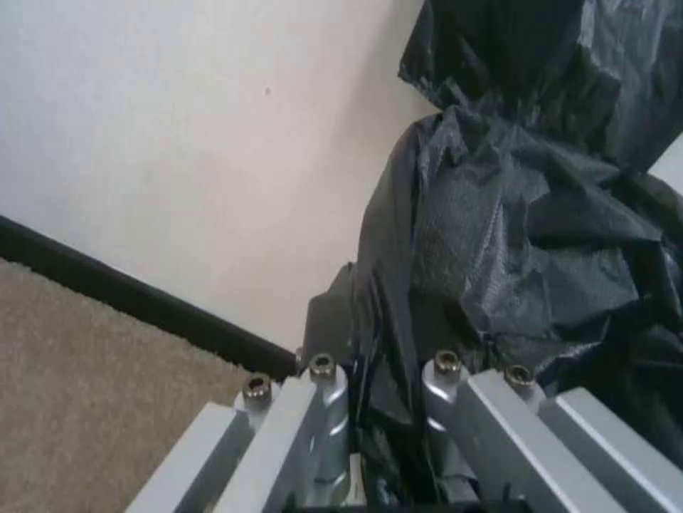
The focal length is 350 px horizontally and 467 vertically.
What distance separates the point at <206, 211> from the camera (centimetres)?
roughly 44.8cm
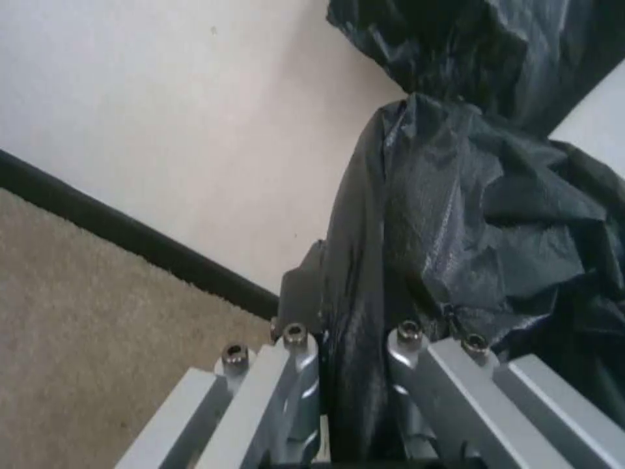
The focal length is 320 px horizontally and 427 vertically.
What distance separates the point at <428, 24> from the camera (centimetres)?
roughly 28.3cm
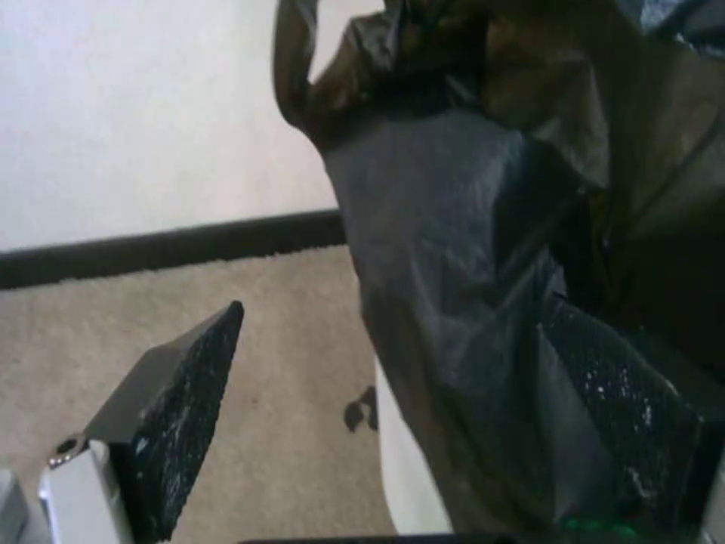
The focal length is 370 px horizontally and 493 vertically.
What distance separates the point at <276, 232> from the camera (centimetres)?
roughly 58.2cm
